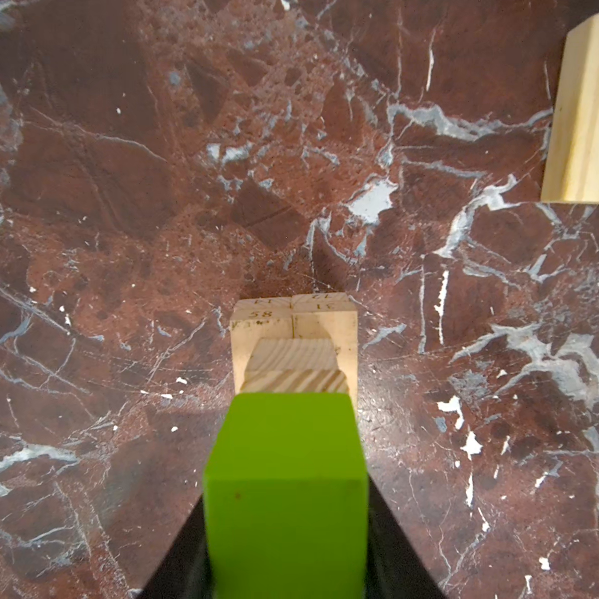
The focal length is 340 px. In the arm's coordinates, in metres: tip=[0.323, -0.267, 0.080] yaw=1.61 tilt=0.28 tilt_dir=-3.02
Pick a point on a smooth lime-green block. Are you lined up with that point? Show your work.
Smooth lime-green block: at (286, 475)
Spot straight below the gripper: (295, 379)
Error right in the picture ≈ -0.001 m
Error up in the picture ≈ 0.027 m (measured in the arm's xy plane; from this camera angle, the point appears below the landing spot)
Picture right, in the arm's axes = (cos(yaw), sin(yaw)) = (cos(1.61), sin(1.61)) = (-0.039, 0.999)
Picture up, in the arm's axes = (-sin(yaw), cos(yaw)) = (-0.999, -0.039)
Move = error right × picture right + error up × picture up = -0.001 × (-0.039, 0.999) + 0.027 × (-0.999, -0.039) = (-0.027, -0.002) m
Target = tip + move = (0.323, -0.267) + (-0.027, -0.002) = (0.296, -0.269) m
Length of the move = √((-0.027)² + (-0.002)²) = 0.027 m
Lined up (within 0.02 m)? 0.027 ≥ 0.02, so no
